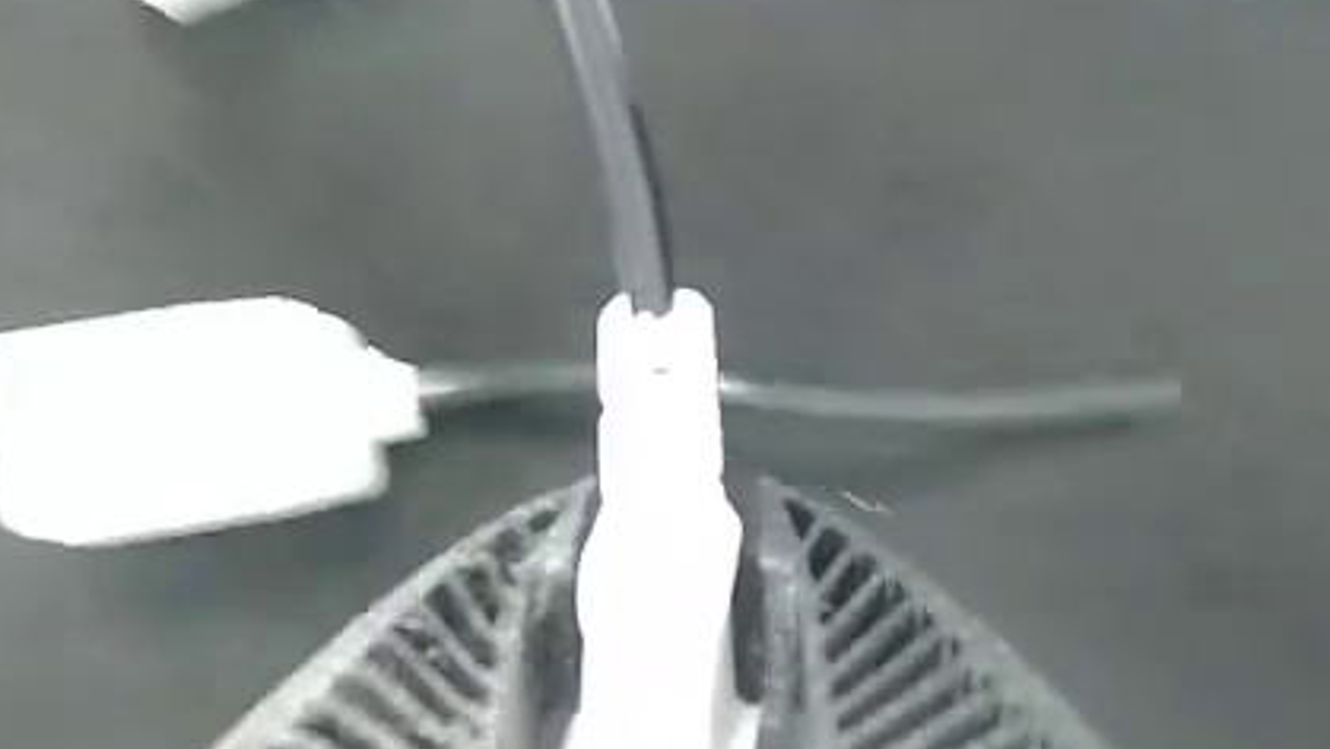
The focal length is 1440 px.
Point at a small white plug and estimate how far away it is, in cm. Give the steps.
Location: (179, 420)
Edges: (184, 305), (216, 528)
Span in the image = sqrt((216 - 184)**2 + (528 - 305)**2) = 225 px
Physical span ~ 3.3 cm
Distance = focal length * physical span / span in the image = 1440 * 3.3 / 225 = 21.1 cm
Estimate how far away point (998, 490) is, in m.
0.235
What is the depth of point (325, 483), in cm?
21.7
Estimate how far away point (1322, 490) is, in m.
0.237
